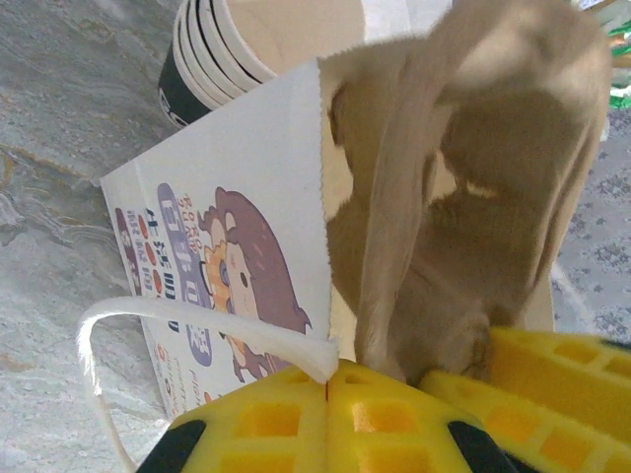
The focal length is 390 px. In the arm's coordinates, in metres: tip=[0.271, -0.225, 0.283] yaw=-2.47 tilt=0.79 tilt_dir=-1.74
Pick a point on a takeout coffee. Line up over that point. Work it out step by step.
Takeout coffee: pixel (202, 59)
Where the gripper would land: (126, 294)
Offset right in the image ≈ 0.013 m
Offset up in the image ≈ 0.139 m
Image right, in the arm's axes = (cos(yaw), sin(yaw)) = (cos(-2.47), sin(-2.47)) = (-0.783, -0.622)
Image up, in the arm's axes = (-sin(yaw), cos(yaw)) = (0.622, -0.783)
Move = offset right * image right + offset up * image up = 0.013 * (-0.783, -0.622) + 0.139 * (0.622, -0.783) = (0.076, -0.117) m
Goal = tip + move = (0.271, -0.225) + (0.076, -0.117) = (0.347, -0.342) m
Length of the move = sqrt(0.076^2 + (-0.117)^2) = 0.140 m
Lined up already (within 0.02 m)? 0.140 >= 0.02, so no
